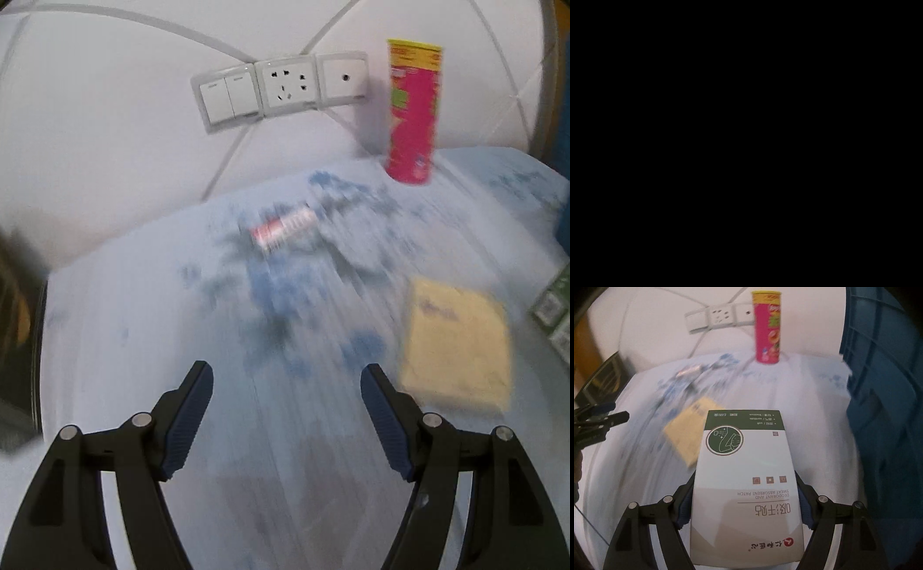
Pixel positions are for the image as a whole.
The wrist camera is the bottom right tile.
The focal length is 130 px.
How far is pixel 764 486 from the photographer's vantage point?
0.088 m

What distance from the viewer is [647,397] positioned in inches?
12.40

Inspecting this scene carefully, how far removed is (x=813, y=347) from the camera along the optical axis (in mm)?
326

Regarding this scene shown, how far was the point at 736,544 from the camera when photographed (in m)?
0.063

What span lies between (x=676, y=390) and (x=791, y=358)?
1.122 ft

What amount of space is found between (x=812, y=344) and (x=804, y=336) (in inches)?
1.55

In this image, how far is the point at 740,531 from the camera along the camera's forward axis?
68mm

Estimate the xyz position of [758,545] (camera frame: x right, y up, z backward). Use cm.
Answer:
(0.8, -6.8, -6.2)

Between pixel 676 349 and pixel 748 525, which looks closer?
pixel 748 525

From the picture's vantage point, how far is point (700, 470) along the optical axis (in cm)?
9.5

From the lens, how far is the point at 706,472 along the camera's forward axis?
0.311 feet

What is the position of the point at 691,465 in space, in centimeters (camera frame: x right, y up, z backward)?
(-8.3, -4.7, -19.2)

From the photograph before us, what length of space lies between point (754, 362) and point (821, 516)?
1.210 ft

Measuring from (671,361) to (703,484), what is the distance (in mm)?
524

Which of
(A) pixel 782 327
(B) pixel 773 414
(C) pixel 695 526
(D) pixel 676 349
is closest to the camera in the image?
(C) pixel 695 526

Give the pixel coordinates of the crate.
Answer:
(883, 396)

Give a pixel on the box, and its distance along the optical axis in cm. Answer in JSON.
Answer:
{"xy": [746, 478], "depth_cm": 9.2}

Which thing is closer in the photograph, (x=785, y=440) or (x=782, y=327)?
(x=785, y=440)

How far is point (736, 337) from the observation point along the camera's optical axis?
0.341 meters
